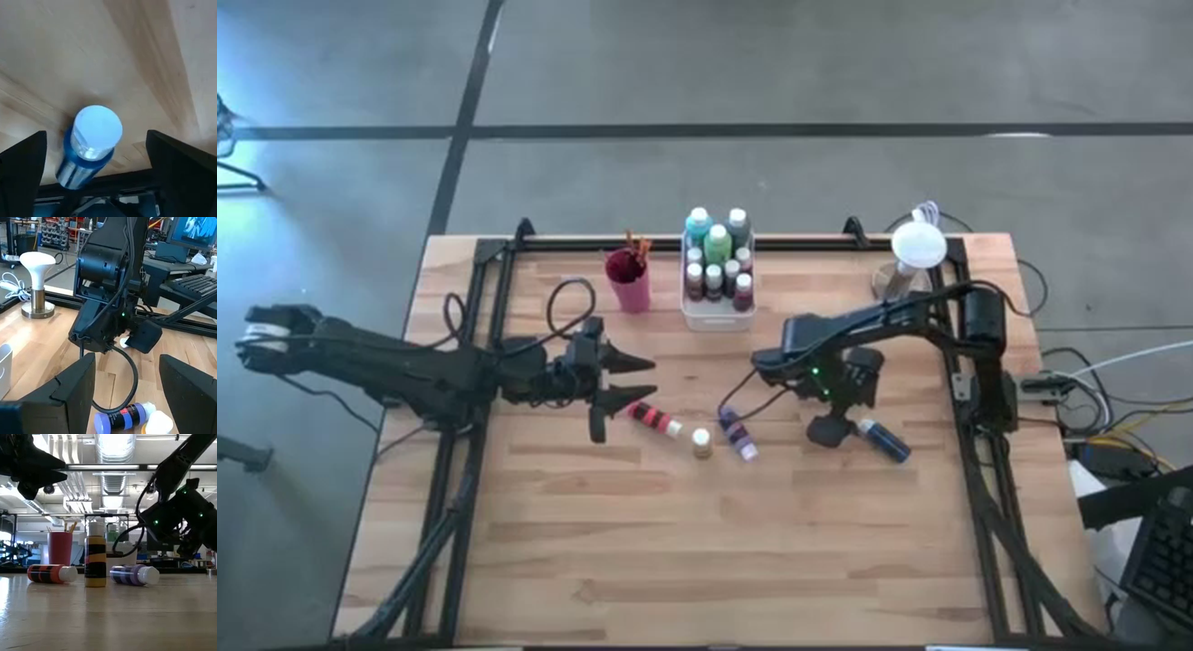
Gripper needs to face the white cap at <96, 127>. What's the shift across and up/down? Use centimetres.
Answer:
0.3 centimetres left and 0.6 centimetres up
